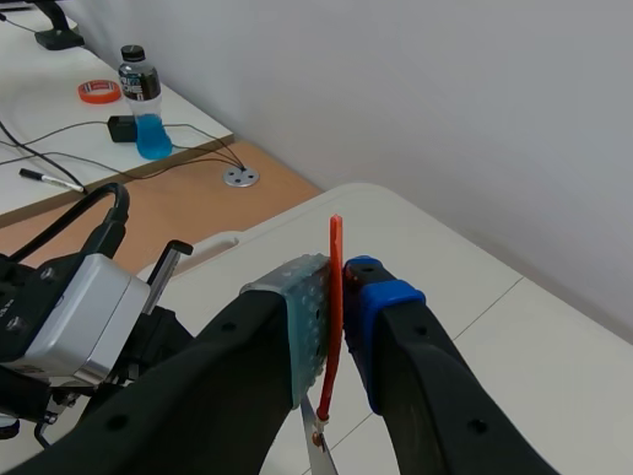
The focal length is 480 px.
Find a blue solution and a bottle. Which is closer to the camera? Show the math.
Blue solution: pixel (155, 146), depth ≈ 99.8 cm
Bottle: pixel (139, 76), depth ≈ 88.0 cm
Comparison: 88.0 < 99.8
Closer: bottle
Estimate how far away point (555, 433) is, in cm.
44.0
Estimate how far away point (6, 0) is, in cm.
106.5
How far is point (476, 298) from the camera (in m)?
0.548
